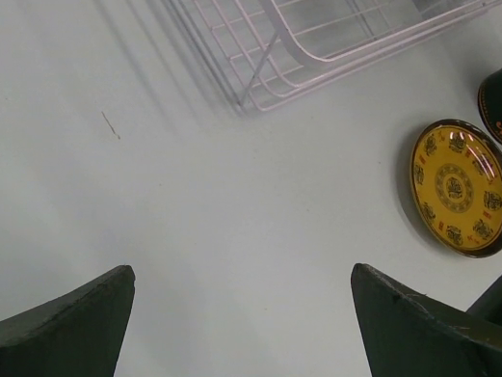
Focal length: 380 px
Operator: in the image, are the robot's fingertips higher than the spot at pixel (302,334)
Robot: Yes.
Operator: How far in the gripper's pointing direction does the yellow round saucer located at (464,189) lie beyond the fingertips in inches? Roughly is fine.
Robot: Roughly 8 inches.
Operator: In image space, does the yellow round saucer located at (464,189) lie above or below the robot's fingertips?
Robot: The yellow round saucer located at (464,189) appears above the robot's fingertips in the 2D image.
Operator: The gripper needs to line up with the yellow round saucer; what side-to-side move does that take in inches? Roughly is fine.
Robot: Best guess: 10 inches right.
